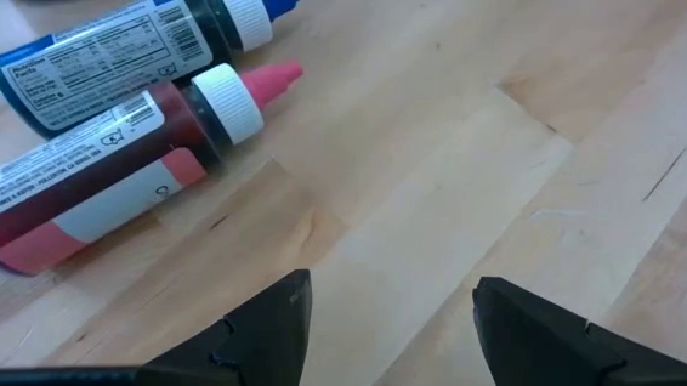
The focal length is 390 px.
Viewing this photo the right way up, on which side of the pink cap at pixel 267,80 does the red-tipped bottle at pixel 86,181 appear: left or right?
left

With the origin at the pink cap at pixel 267,80 and x increasing to the left in the image, is the blue-tipped bottle at pixel 66,77's x coordinate positive or negative?
positive

Would cropping away the right half of this picture keep the red-tipped bottle at pixel 86,181 in view?
yes

